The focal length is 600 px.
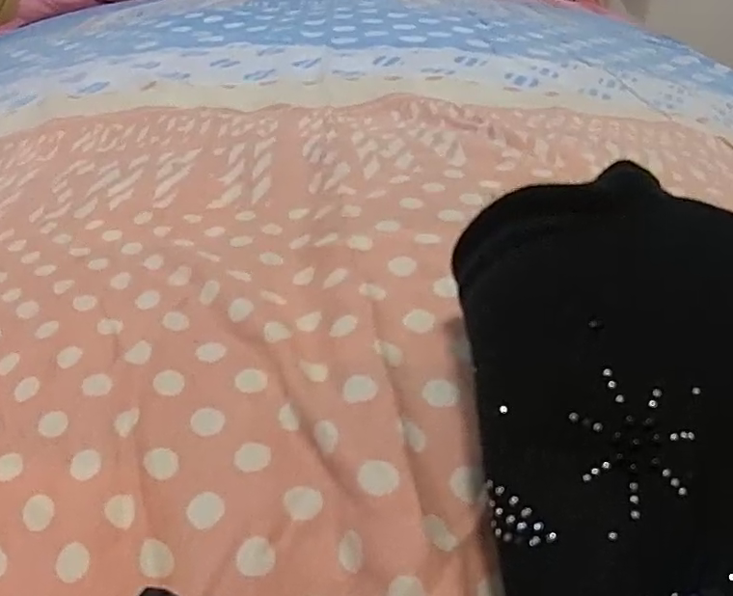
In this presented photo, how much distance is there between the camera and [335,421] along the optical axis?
0.15 meters

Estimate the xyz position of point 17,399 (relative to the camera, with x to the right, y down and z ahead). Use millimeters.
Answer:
(-113, 26, 165)

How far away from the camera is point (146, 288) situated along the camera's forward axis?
21.6cm

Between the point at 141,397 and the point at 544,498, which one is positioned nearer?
the point at 544,498

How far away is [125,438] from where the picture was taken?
0.15 metres

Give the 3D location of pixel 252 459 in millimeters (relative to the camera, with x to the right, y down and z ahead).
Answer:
(-30, 41, 148)

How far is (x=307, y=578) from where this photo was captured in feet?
0.40

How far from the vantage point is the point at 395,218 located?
0.24 metres

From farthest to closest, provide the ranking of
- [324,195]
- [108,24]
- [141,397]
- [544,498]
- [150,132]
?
[108,24]
[150,132]
[324,195]
[141,397]
[544,498]

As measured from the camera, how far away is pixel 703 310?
136 mm

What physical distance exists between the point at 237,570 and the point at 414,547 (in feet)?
0.14

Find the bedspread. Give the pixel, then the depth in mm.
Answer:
(59,394), 167 mm

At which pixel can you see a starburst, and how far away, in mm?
(636, 442), 119 mm

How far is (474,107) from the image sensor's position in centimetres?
39.8

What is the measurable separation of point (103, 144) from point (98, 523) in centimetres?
29.0

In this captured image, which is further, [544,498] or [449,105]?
[449,105]

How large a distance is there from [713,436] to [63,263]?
246 millimetres

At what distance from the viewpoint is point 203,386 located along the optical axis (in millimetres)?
171

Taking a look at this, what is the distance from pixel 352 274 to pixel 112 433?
9.7 centimetres
